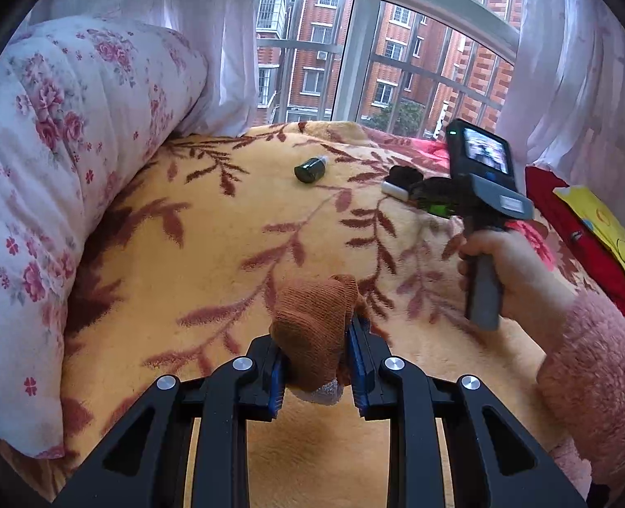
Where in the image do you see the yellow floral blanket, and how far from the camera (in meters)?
(219, 244), 0.246 meters

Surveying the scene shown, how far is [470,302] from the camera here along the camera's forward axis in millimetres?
187

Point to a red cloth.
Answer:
(581, 240)

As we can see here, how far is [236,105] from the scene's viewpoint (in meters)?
0.47

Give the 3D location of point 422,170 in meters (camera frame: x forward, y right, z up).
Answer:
(0.484, 0.235, 0.178)

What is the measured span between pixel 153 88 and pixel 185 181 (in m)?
0.14

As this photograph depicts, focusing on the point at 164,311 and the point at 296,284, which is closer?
the point at 296,284

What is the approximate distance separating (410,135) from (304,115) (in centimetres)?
34.0

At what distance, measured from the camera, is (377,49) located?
0.50m

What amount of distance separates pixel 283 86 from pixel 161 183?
18.14 inches

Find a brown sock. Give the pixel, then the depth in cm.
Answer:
(314, 326), 8.8 cm

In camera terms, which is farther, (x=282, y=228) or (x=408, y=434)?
(x=282, y=228)

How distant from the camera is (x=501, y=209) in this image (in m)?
0.17

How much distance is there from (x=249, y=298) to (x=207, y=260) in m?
0.06

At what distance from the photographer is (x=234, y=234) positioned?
10.19 inches

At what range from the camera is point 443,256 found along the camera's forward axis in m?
0.30

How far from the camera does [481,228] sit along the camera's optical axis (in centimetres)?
19.2

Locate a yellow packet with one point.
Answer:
[606,232]

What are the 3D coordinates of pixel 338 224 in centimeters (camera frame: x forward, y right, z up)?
(30.3, 3.1, 3.6)

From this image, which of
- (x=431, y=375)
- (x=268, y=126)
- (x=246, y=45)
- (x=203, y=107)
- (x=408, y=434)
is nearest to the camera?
(x=408, y=434)

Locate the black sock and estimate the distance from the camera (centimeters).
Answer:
(404, 176), 37.2 centimeters

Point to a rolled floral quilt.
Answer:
(59, 186)

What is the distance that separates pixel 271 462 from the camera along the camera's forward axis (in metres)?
0.11
